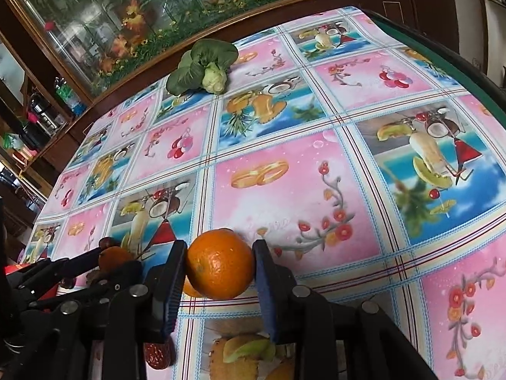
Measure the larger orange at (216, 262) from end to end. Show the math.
Physical size ≈ 3.3 cm
Edge pixels: (194, 240), (244, 290)
Size in the image = √((244 − 194)² + (290 − 240)²) = 71 px
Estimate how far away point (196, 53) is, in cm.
33.1
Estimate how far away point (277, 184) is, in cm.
18.3
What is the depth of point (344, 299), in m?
0.11
